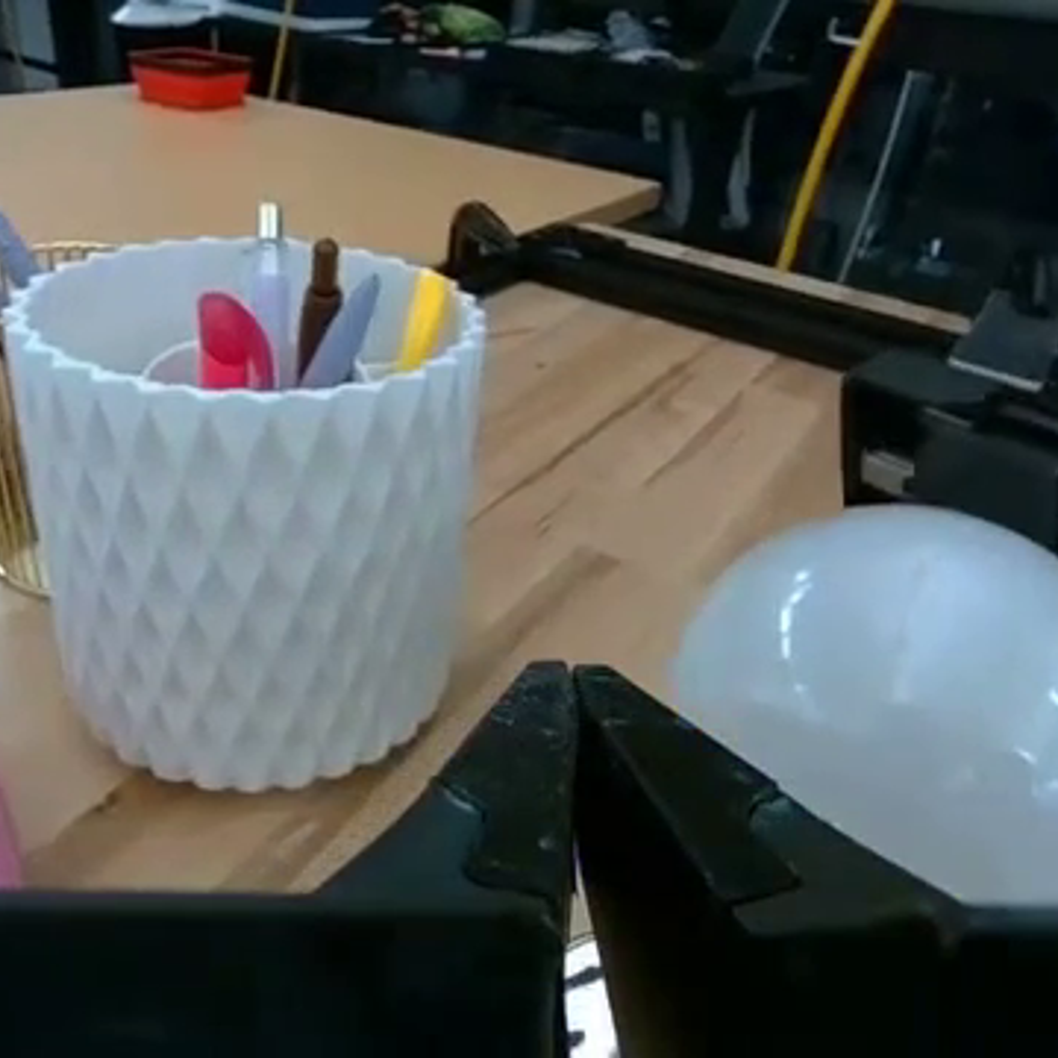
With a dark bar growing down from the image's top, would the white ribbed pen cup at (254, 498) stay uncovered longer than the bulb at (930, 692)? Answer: no
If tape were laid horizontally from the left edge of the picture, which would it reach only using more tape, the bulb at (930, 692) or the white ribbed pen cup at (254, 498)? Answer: the bulb
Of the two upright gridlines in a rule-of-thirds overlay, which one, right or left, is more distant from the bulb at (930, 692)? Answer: left
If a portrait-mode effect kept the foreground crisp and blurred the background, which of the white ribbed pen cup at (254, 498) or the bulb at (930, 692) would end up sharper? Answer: the bulb
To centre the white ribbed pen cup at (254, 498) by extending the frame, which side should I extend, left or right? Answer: left
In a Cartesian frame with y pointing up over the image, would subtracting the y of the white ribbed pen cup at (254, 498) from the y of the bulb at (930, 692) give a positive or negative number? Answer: negative
